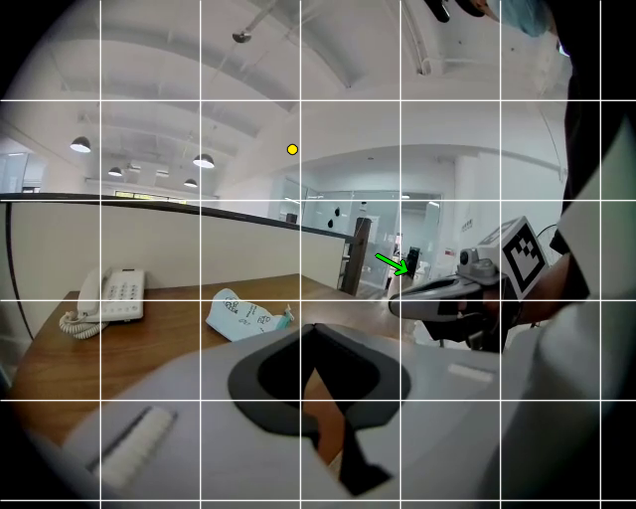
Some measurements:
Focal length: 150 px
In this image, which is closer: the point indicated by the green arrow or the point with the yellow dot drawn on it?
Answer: the point with the yellow dot drawn on it
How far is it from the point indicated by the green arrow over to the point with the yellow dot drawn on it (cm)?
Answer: 407 cm
